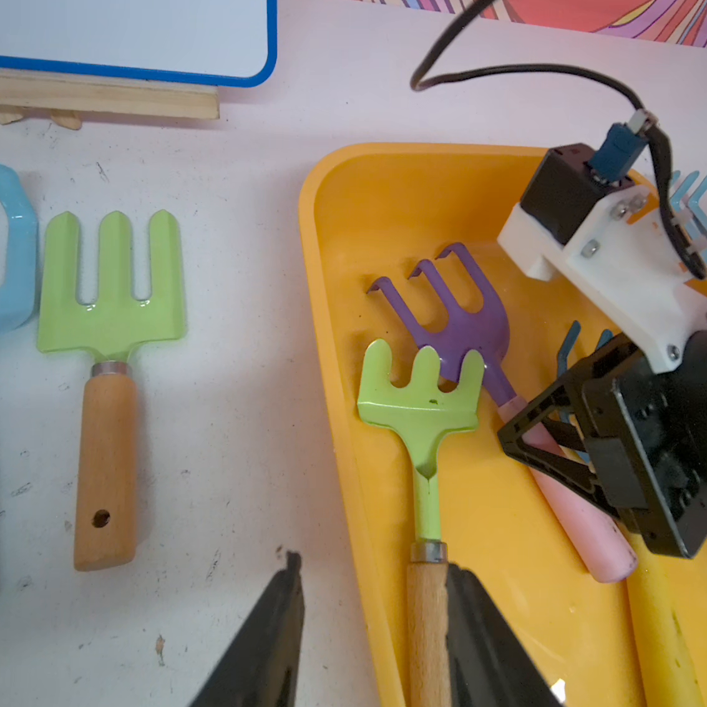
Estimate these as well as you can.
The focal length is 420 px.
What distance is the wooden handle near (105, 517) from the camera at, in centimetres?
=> 17.8
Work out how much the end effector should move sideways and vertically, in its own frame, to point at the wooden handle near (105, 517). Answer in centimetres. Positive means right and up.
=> (-11.3, -4.9)
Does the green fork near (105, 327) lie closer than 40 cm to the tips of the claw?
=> yes
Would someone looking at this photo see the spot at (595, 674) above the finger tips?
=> no
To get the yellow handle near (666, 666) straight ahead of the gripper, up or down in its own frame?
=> down
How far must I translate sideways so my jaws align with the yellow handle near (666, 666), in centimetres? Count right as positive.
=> 15.0
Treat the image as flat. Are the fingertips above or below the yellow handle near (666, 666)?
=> above
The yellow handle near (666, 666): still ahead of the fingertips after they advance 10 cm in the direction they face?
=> no
